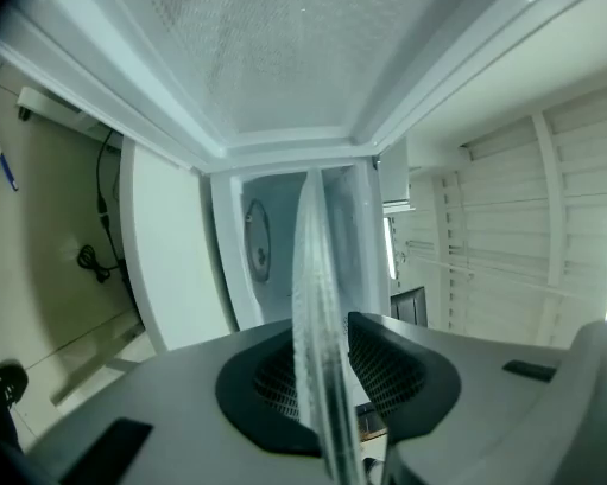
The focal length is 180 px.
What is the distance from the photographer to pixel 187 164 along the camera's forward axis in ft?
0.571

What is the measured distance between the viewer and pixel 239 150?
0.577 ft

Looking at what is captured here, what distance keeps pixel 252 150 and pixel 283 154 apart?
37mm

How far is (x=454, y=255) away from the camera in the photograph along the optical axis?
207.5 centimetres

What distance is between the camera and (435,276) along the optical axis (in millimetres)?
2439

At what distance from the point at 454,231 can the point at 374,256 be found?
8.783 feet

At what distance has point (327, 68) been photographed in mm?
80

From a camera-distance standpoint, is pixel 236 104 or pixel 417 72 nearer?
pixel 417 72

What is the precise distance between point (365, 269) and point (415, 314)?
1227 mm

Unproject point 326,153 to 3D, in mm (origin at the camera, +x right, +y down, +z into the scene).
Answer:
(25, -110, 205)

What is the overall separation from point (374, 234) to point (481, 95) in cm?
131.2

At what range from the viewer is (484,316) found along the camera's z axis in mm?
1595

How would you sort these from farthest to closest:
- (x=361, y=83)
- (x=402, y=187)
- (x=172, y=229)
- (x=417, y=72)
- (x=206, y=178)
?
(x=402, y=187)
(x=206, y=178)
(x=172, y=229)
(x=361, y=83)
(x=417, y=72)

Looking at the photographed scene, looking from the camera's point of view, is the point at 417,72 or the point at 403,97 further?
the point at 403,97

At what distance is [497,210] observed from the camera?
126.2 centimetres

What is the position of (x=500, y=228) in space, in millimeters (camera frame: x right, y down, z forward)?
(2139, -120, 1255)

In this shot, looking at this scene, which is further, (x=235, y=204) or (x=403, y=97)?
(x=235, y=204)

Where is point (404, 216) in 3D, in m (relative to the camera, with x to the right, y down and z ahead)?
(1.984, -0.508, 3.153)

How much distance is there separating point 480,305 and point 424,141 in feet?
7.420

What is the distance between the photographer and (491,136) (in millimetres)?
1066

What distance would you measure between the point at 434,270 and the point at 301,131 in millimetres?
3176

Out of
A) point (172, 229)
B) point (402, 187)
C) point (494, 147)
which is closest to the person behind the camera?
point (172, 229)

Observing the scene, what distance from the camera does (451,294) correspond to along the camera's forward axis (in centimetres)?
221.6
